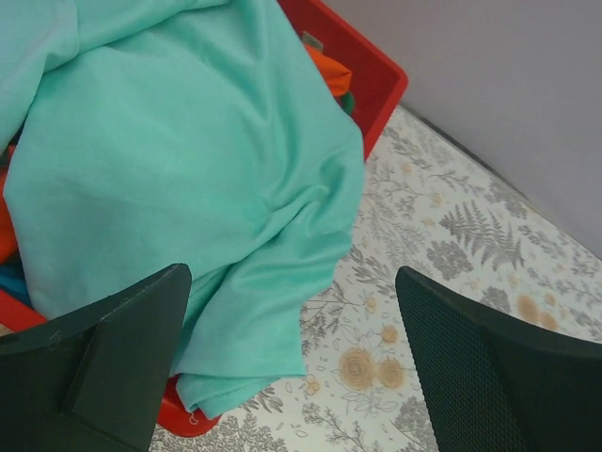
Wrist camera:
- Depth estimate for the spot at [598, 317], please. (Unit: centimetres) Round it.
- 55 centimetres
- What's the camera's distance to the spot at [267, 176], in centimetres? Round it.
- 27 centimetres
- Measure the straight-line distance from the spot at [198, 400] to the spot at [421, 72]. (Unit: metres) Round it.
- 0.50 metres
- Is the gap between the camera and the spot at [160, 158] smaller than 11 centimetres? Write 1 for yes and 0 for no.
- 0
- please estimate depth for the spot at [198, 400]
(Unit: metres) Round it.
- 0.21 metres
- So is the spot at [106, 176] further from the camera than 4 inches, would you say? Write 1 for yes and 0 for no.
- 1
